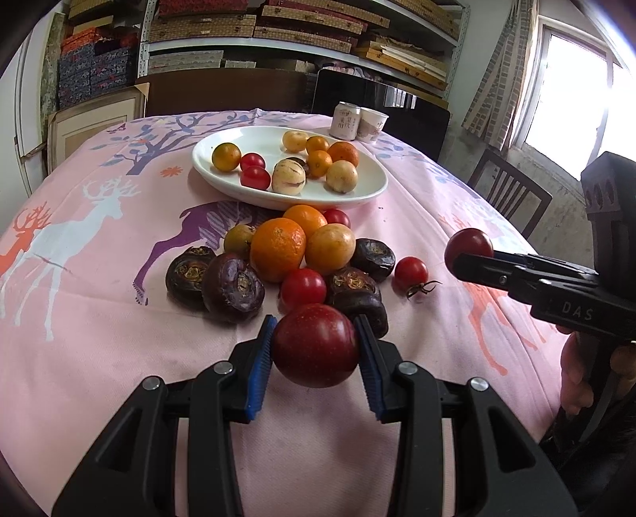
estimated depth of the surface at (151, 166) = 0.278 m
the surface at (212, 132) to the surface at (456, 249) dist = 0.497 m
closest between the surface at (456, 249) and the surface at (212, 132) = The surface at (456, 249)
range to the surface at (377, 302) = 0.138 m
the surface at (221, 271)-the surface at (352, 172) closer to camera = The surface at (221, 271)
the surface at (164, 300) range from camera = 0.146 m
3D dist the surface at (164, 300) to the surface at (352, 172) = 0.241 m
